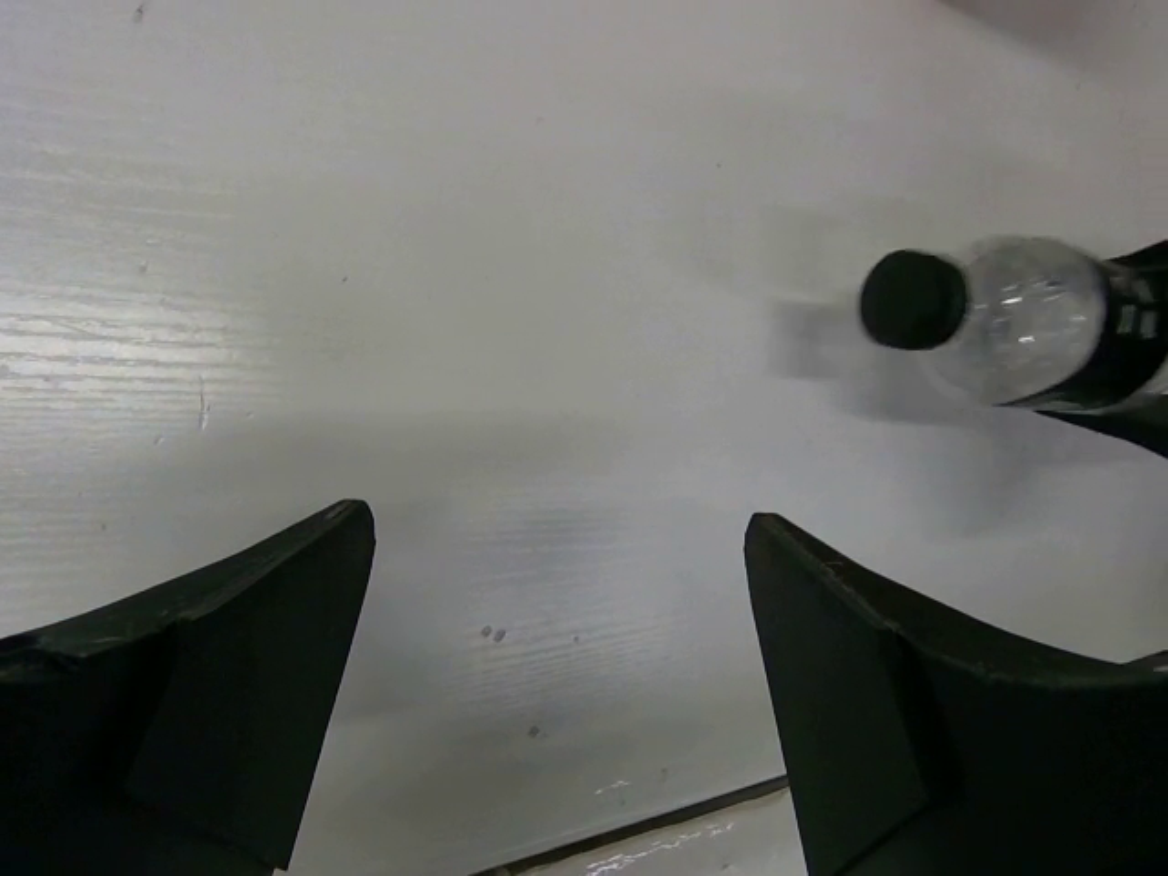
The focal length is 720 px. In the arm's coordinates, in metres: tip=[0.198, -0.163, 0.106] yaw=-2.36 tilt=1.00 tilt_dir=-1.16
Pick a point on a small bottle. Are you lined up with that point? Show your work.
Small bottle: pixel (1032, 323)
Where the gripper would land, going straight down: (422, 499)
Gap right in the image ≈ 0.175 m
Gap up in the image ≈ 0.059 m
Image right, in the arm's axes = (cos(yaw), sin(yaw)) = (cos(-2.36), sin(-2.36)) = (-0.710, -0.704)
Image up, in the arm's axes = (-sin(yaw), cos(yaw)) = (0.704, -0.710)
Move = gap right · image right + gap up · image up = 0.175 · (-0.710, -0.704) + 0.059 · (0.704, -0.710) = (-0.083, -0.165) m
Goal = tip + move = (0.198, -0.163) + (-0.083, -0.165) = (0.115, -0.328) m
Length of the move = √((-0.083)² + (-0.165)²) = 0.185 m
Lined up (within 0.02 m)? 0.185 ≥ 0.02, so no
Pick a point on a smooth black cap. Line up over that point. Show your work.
Smooth black cap: pixel (915, 296)
Where the gripper would land, going straight down: (422, 499)
Gap right in the image ≈ 0.142 m
Gap up in the image ≈ 0.068 m
Image right, in the arm's axes = (cos(yaw), sin(yaw)) = (cos(-2.36), sin(-2.36)) = (-0.710, -0.704)
Image up, in the arm's axes = (-sin(yaw), cos(yaw)) = (0.704, -0.710)
Move = gap right · image right + gap up · image up = 0.142 · (-0.710, -0.704) + 0.068 · (0.704, -0.710) = (-0.053, -0.148) m
Goal = tip + move = (0.198, -0.163) + (-0.053, -0.148) = (0.145, -0.311) m
Length of the move = √((-0.053)² + (-0.148)²) = 0.157 m
Lined up already (within 0.02 m)? 0.157 ≥ 0.02, so no
